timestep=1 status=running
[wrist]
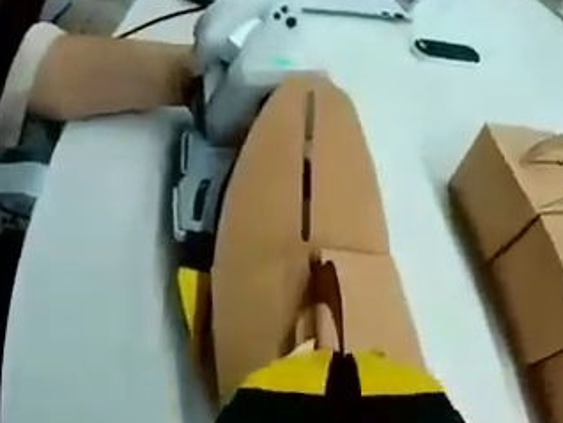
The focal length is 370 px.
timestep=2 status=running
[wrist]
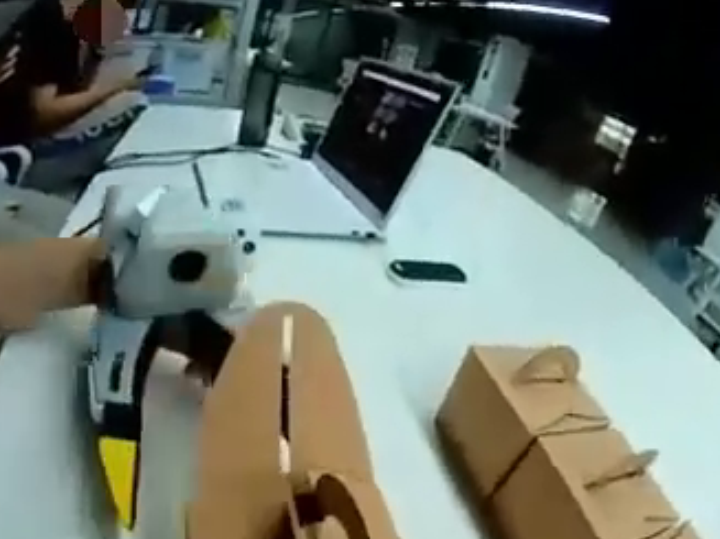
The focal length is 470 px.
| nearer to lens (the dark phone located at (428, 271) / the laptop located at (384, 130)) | dark phone |
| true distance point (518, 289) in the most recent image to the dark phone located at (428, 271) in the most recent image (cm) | 18 |
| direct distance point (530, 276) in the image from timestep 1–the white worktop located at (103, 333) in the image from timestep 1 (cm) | 31 |
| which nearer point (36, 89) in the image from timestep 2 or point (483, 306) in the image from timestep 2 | point (483, 306) in the image from timestep 2 |
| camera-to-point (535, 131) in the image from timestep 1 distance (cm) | 28 |
